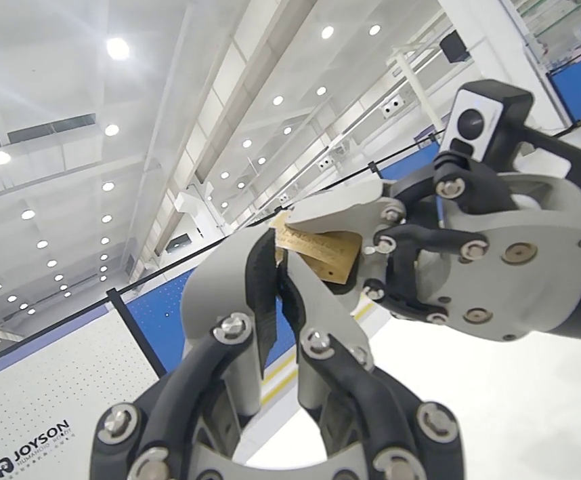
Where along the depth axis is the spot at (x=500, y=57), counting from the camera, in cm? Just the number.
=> 546.3
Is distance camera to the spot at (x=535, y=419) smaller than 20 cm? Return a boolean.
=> false
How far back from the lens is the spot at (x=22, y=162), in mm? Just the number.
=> 8730
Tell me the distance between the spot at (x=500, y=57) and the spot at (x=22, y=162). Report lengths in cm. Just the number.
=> 1151.5
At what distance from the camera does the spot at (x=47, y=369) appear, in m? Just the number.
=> 1.717
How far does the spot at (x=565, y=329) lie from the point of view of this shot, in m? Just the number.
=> 0.138
